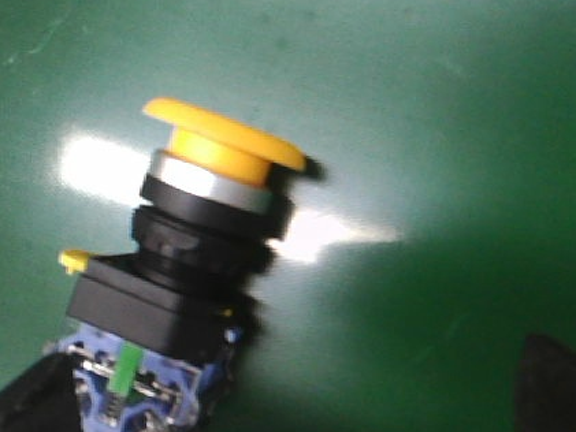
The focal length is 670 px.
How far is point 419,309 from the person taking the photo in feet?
0.542

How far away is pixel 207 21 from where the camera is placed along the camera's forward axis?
0.586 ft

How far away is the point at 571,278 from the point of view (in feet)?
0.525

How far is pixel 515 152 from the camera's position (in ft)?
0.538

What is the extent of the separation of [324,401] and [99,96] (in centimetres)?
10.0

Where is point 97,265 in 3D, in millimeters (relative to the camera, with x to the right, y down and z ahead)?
(-41, 11, 147)

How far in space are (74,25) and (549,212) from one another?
0.133 m

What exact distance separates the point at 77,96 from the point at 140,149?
2.3cm

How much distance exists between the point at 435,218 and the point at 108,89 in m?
0.093

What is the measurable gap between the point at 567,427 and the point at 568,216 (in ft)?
0.245

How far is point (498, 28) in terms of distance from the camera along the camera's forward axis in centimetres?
16.7

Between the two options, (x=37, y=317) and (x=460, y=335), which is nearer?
(x=460, y=335)

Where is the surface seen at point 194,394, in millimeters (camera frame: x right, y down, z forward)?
(-22, 42, 158)

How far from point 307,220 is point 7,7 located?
10.3 cm

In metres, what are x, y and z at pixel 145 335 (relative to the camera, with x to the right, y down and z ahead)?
(-0.031, 0.026, 0.145)

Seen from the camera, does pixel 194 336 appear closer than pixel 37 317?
Yes

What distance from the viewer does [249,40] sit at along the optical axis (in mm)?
176

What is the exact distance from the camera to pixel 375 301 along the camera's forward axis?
0.167 metres

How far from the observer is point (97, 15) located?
7.23 inches

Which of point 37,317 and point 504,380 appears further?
point 37,317

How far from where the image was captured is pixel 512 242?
0.533 ft
